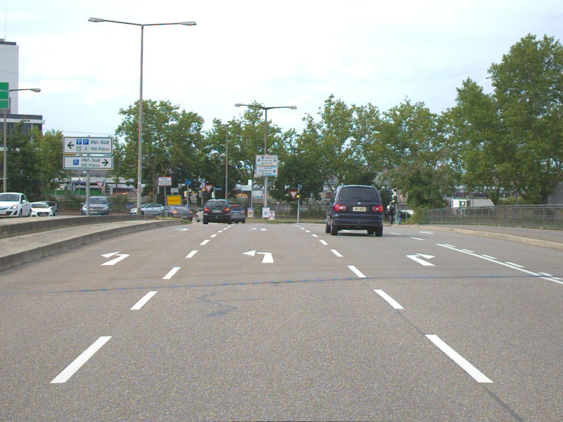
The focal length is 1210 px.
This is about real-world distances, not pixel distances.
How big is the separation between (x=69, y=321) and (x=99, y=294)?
3391mm

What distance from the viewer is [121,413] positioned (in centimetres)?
837

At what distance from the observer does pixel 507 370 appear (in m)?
10.3

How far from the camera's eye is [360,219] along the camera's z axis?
39335mm

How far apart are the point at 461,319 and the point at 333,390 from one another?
542cm

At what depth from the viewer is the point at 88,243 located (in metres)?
31.3

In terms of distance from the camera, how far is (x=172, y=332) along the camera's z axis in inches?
507

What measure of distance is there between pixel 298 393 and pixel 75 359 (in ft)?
8.55

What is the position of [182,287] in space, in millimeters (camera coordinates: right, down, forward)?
(-1526, 1171, 18678)

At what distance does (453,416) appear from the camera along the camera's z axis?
818 centimetres

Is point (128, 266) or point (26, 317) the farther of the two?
point (128, 266)

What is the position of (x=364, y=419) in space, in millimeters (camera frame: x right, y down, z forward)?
(561, 1402, 8174)

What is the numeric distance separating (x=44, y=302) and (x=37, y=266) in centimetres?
732

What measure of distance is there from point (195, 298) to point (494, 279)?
257 inches

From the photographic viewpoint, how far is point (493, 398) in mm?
8821

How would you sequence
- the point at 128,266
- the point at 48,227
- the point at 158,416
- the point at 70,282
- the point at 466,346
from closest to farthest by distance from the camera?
the point at 158,416 → the point at 466,346 → the point at 70,282 → the point at 128,266 → the point at 48,227

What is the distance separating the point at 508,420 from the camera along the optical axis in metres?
8.08

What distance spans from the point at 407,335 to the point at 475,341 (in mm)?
864

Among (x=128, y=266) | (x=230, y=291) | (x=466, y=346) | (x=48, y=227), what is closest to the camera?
(x=466, y=346)

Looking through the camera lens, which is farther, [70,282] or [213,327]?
[70,282]

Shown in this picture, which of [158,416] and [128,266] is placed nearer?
[158,416]

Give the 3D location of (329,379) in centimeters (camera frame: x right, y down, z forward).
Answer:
(39, 137, 986)

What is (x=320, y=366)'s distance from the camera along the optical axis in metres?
10.4
